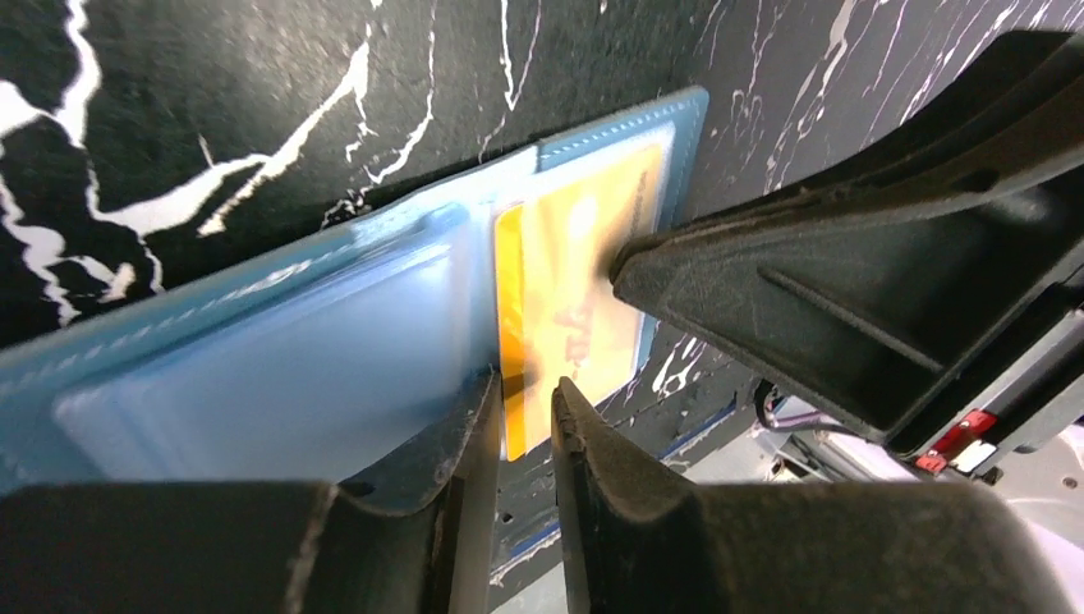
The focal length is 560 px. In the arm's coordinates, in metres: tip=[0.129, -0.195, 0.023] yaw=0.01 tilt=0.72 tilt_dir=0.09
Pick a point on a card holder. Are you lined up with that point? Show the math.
Card holder: at (269, 374)
Where the gripper would land if lowered vertically: (513, 368)
Gap right in the picture ≈ -0.054 m
Gap up in the picture ≈ 0.041 m
Picture right, in the arm's axes = (cos(yaw), sin(yaw)) = (cos(0.01), sin(0.01)) = (1.000, 0.010)
Picture up, in the arm's axes = (-sin(yaw), cos(yaw)) = (-0.010, 1.000)
Move = gap right * picture right + gap up * picture up = -0.054 * (1.000, 0.010) + 0.041 * (-0.010, 1.000) = (-0.054, 0.040) m
New position = tip + move = (0.129, -0.195) + (-0.054, 0.040) = (0.075, -0.155) m
Length of the move = sqrt((-0.054)^2 + 0.040^2) = 0.067 m
Lined up (within 0.02 m)? 0.067 >= 0.02, so no
